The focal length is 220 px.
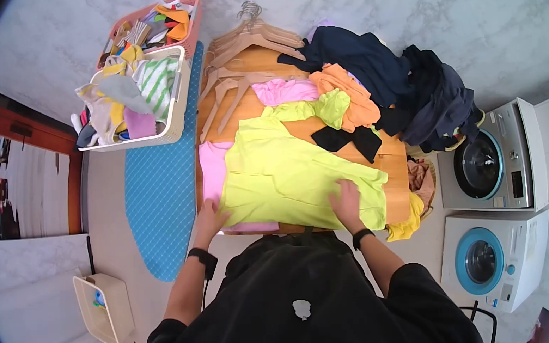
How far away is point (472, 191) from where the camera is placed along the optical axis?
106.1 centimetres

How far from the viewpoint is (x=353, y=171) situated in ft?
2.319

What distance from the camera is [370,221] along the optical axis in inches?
27.48

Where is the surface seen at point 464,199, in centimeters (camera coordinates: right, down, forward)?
(141.3, 19.6, 114.6)

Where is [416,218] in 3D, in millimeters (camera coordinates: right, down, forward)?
(698, 229, 891)

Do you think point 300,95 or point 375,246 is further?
point 300,95

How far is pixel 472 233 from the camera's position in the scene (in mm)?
1048

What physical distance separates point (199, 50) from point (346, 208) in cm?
77.0

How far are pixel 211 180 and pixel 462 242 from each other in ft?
5.700

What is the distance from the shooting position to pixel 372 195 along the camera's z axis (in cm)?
69.6

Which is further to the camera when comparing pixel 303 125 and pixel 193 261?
pixel 303 125

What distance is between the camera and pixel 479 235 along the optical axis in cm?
96.3

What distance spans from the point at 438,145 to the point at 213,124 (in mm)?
850

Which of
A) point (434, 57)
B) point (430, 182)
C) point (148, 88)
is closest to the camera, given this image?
point (148, 88)

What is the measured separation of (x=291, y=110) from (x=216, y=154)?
29.0cm

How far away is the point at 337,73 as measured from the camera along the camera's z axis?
63.9cm

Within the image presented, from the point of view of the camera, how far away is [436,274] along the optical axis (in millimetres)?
1415

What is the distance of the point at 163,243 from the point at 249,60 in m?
0.739

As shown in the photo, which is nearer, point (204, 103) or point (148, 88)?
point (148, 88)

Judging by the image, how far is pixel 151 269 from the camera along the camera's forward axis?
60.9 centimetres

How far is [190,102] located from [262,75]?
0.279 meters

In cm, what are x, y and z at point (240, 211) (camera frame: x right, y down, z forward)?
(-10.7, 12.4, 66.4)

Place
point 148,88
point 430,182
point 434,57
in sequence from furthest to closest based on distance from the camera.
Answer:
1. point 430,182
2. point 434,57
3. point 148,88
